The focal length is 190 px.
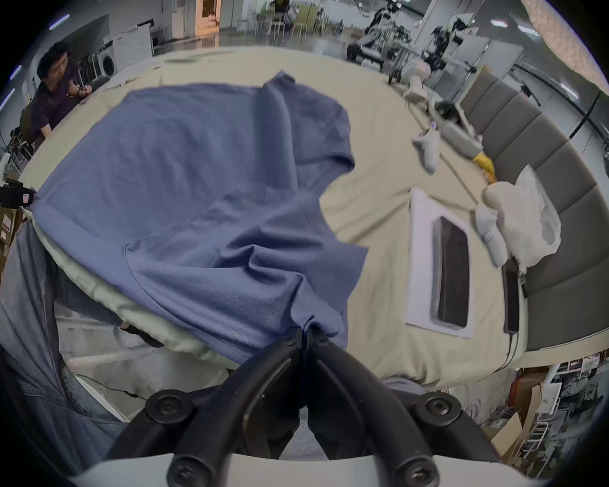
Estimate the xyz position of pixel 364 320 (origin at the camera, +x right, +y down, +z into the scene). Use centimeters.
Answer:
(6.0, 7.7, 17.6)

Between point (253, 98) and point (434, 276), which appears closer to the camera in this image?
point (434, 276)

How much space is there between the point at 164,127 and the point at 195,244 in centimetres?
26.5

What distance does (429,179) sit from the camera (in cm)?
29.7

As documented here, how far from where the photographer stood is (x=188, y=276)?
0.371 ft

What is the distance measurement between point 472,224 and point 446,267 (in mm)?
175

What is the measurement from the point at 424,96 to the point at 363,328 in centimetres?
78.4

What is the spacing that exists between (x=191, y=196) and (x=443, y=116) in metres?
0.823

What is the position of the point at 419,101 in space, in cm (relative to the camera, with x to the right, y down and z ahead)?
(42.7, -53.6, 50.0)

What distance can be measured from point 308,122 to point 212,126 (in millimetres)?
163

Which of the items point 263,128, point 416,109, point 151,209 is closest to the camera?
point 151,209

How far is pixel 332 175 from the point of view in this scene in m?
0.247

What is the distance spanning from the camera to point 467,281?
208mm

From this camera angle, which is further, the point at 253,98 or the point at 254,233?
the point at 253,98

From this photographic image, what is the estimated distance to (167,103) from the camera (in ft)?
0.890

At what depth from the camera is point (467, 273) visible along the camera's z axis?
8.37 inches

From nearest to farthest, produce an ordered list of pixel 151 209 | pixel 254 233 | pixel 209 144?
1. pixel 254 233
2. pixel 151 209
3. pixel 209 144

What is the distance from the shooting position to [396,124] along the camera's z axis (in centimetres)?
36.6

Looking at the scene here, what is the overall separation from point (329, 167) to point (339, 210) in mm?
72

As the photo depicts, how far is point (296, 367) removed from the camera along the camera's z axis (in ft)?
0.264

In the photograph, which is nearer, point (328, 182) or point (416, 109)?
point (328, 182)

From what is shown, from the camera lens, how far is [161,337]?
11.1 centimetres

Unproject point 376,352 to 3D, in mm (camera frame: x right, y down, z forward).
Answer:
(72, 110, 164)
